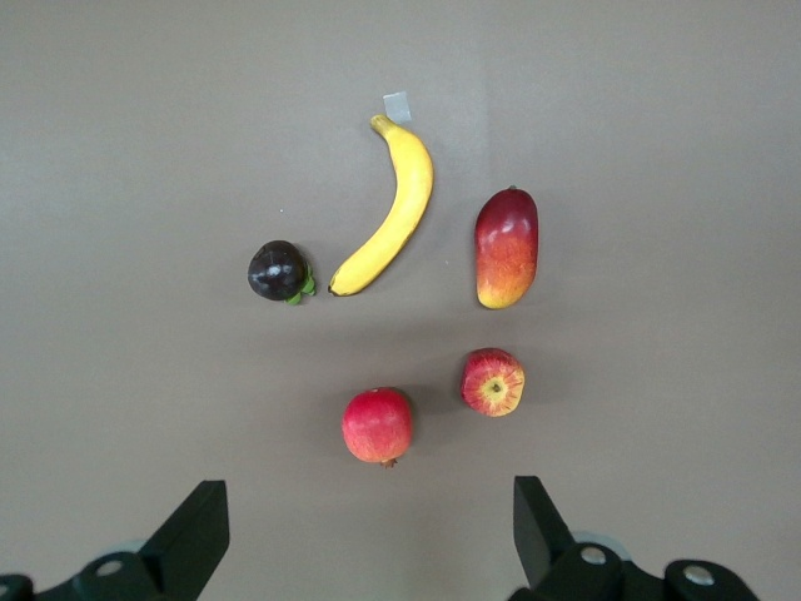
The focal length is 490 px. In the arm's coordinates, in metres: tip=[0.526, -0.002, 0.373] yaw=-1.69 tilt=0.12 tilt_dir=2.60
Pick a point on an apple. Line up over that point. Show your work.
Apple: at (493, 378)
Going straight down, the gripper lands at: (412, 293)
Error right in the picture ≈ 0.082 m
Error up in the picture ≈ -0.078 m
Picture right, in the arm's axes = (cos(yaw), sin(yaw)) = (cos(-1.69), sin(-1.69)) = (-0.119, -0.993)
Picture up, in the arm's axes = (-sin(yaw), cos(yaw)) = (0.993, -0.119)
Move = error right · picture right + error up · picture up = 0.082 · (-0.119, -0.993) + (-0.078) · (0.993, -0.119) = (-0.087, -0.072) m
New position = tip + move = (0.526, -0.002) + (-0.087, -0.072) = (0.439, -0.074) m
Length of the move = √((-0.087)² + (-0.072)²) = 0.113 m
Lined up already (within 0.02 m)? 0.113 ≥ 0.02, so no
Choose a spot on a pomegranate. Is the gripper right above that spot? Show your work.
Pomegranate: at (377, 420)
Going straight down, the gripper lands at: (412, 293)
Error right in the picture ≈ -0.037 m
Error up in the picture ≈ -0.120 m
Picture right, in the arm's axes = (cos(yaw), sin(yaw)) = (cos(-1.69), sin(-1.69)) = (-0.119, -0.993)
Picture up, in the arm's axes = (-sin(yaw), cos(yaw)) = (0.993, -0.119)
Move = error right · picture right + error up · picture up = -0.037 · (-0.119, -0.993) + (-0.120) · (0.993, -0.119) = (-0.115, 0.051) m
New position = tip + move = (0.526, -0.002) + (-0.115, 0.051) = (0.411, 0.049) m
Length of the move = √((-0.115)² + 0.051²) = 0.126 m
Lined up (within 0.02 m)? 0.126 ≥ 0.02, so no
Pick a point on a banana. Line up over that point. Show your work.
Banana: at (413, 165)
Going straight down, the gripper lands at: (412, 293)
Error right in the picture ≈ 0.004 m
Error up in the picture ≈ 0.133 m
Picture right, in the arm's axes = (cos(yaw), sin(yaw)) = (cos(-1.69), sin(-1.69)) = (-0.119, -0.993)
Picture up, in the arm's axes = (-sin(yaw), cos(yaw)) = (0.993, -0.119)
Move = error right · picture right + error up · picture up = 0.004 · (-0.119, -0.993) + 0.133 · (0.993, -0.119) = (0.132, -0.020) m
New position = tip + move = (0.526, -0.002) + (0.132, -0.020) = (0.658, -0.022) m
Length of the move = √(0.132² + (-0.020)²) = 0.134 m
Lined up already (within 0.02 m)? 0.134 ≥ 0.02, so no
